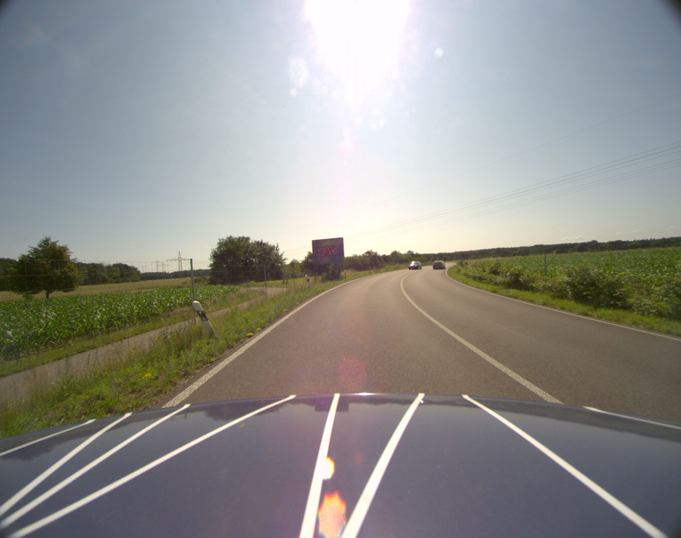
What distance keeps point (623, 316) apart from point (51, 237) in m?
44.9

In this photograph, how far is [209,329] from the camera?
5.48 meters

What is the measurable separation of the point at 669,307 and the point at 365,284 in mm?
14243

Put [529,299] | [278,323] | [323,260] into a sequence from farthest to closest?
[323,260]
[529,299]
[278,323]

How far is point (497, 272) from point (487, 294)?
12.4 feet

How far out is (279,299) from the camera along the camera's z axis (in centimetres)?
1193

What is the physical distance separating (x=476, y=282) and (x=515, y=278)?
5.52 meters

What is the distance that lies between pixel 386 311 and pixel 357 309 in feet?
3.57

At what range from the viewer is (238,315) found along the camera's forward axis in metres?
8.36

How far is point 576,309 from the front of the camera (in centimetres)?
832

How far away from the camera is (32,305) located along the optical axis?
56.1ft

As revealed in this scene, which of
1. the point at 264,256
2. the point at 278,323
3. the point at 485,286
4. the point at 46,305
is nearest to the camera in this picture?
the point at 278,323

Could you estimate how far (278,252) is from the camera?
53.0m

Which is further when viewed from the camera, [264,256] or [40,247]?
[264,256]

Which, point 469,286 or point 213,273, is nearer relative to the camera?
point 469,286

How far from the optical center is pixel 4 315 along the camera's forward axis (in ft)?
43.3

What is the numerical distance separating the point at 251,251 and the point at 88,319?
36879 millimetres

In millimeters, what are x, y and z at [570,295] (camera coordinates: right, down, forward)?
(8778, 1018, 9626)

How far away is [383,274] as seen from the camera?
32277mm

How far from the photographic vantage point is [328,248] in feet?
86.2

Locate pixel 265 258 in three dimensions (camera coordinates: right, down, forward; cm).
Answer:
(-1447, -211, 4780)

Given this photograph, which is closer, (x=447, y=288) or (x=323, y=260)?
(x=447, y=288)

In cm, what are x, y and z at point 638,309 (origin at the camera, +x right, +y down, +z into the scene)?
(817, 111, 696)
